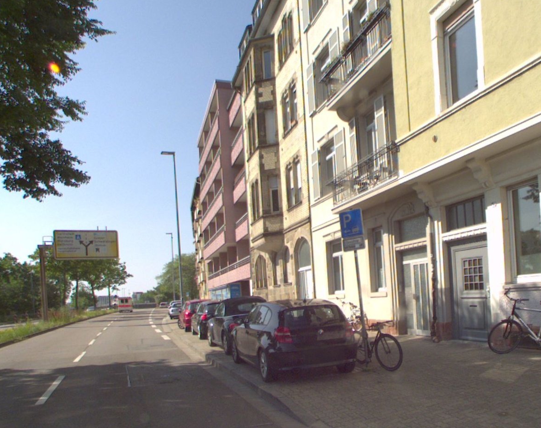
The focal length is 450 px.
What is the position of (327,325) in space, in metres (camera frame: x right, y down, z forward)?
(1.00, 1.88, 7.44)

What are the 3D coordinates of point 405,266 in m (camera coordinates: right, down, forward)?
(4.02, 1.49, 12.79)

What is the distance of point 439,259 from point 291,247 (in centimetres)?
1093

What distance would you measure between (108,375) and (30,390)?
1869 millimetres

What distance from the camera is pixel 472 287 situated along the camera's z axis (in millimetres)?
10892

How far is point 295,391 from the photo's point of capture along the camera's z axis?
6565 millimetres

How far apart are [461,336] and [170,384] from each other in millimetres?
6891

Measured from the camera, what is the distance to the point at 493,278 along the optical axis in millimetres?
9187

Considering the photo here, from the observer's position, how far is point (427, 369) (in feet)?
24.0

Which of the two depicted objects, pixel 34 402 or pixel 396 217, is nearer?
pixel 34 402

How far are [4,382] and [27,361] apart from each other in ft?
14.9

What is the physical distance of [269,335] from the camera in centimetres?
770

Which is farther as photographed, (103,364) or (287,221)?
(287,221)

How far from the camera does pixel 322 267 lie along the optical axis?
17.7 m

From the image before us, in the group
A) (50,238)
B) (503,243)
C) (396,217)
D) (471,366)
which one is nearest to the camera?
(471,366)

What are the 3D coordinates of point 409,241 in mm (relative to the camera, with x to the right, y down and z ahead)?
(3933, 742, 12297)

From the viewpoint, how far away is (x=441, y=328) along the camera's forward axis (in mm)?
10619

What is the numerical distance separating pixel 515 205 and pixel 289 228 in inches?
507

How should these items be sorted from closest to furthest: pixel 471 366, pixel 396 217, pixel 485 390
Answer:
pixel 485 390 → pixel 471 366 → pixel 396 217

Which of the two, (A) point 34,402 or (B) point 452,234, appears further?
(B) point 452,234

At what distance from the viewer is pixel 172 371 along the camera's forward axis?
10076 millimetres

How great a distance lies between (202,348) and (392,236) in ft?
22.0

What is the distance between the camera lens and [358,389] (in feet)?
21.1
